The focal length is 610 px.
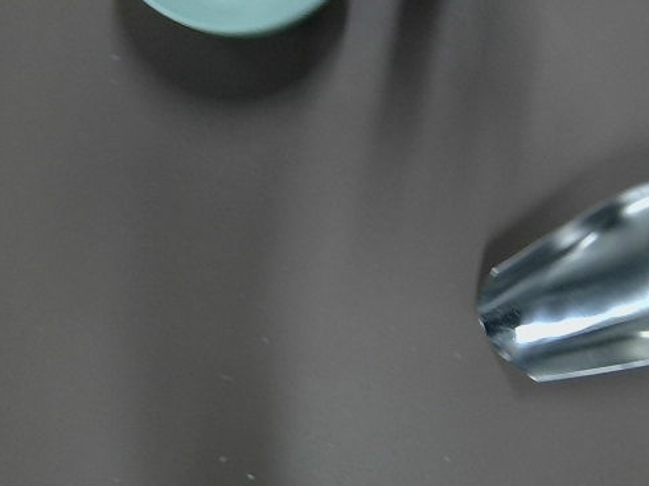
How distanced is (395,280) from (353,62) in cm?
12.5

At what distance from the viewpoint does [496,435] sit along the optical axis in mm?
353

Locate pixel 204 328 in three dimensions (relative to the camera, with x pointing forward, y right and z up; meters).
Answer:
(0.350, -0.068, -0.049)

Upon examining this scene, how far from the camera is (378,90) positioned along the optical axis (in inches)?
13.49

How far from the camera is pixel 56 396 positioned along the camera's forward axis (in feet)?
1.157

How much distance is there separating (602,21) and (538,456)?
25.0 centimetres

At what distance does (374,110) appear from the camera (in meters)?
0.343

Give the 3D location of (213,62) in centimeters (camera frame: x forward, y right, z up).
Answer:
(33.7, -6.0, 9.9)

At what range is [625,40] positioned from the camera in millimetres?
337

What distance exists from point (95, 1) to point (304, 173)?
5.87 inches

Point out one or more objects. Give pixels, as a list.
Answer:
- metal scoop [627,284]

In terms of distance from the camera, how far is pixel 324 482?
0.355m

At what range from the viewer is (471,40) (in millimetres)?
339

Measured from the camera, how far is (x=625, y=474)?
13.85 inches

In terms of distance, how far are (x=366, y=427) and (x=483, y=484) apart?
76 mm
